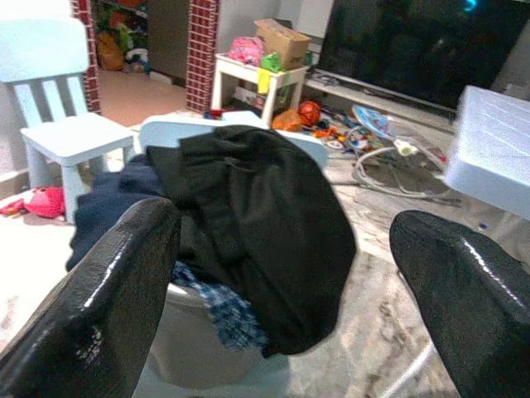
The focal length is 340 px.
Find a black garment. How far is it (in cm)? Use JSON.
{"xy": [267, 232], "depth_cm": 38.4}
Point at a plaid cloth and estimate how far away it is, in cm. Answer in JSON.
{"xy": [240, 332], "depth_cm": 39.1}
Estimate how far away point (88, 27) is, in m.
1.327
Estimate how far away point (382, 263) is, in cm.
139.3
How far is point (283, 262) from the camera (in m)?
0.381
